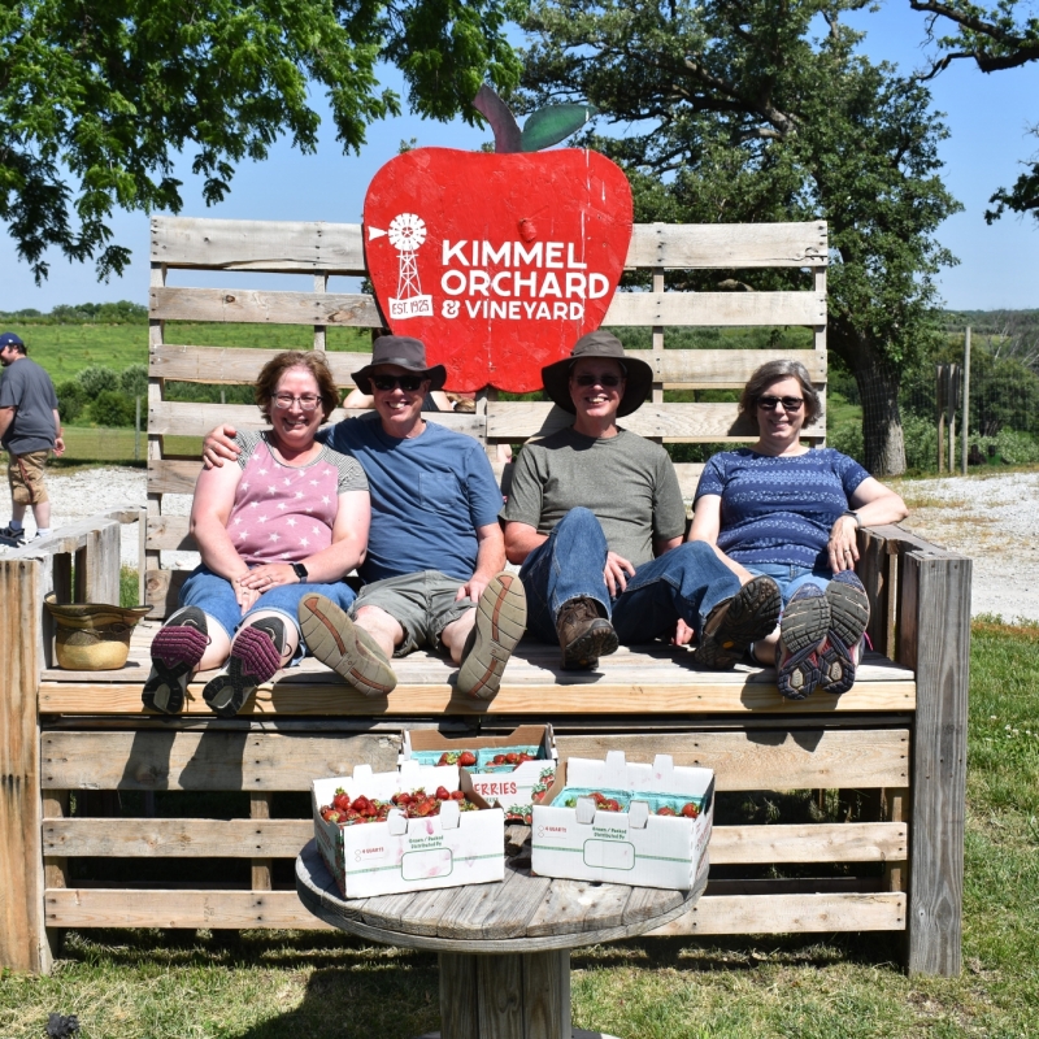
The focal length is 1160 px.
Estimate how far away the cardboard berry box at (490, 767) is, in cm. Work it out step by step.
Opposite edges: (399, 761), (557, 754)
Actual size ≈ 39.4 cm
Size in pixels = sqrt((557 - 399)^2 + (761 - 754)^2) = 158 px
Depth = focal length * actual size / size in pixels = 1160 * 39.4 / 158 = 289.3 cm
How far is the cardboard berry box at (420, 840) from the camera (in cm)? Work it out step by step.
Opposite edges: (313, 829), (504, 829)
Actual size ≈ 39.0 cm
Size in pixels = 504 - 313 = 191 px
Depth = focal length * actual size / size in pixels = 1160 * 39.0 / 191 = 236.9 cm
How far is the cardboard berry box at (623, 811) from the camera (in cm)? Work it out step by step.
Opposite edges: (532, 819), (712, 819)
Actual size ≈ 37.3 cm
Size in pixels = 712 - 532 = 180 px
Depth = focal length * actual size / size in pixels = 1160 * 37.3 / 180 = 240.4 cm
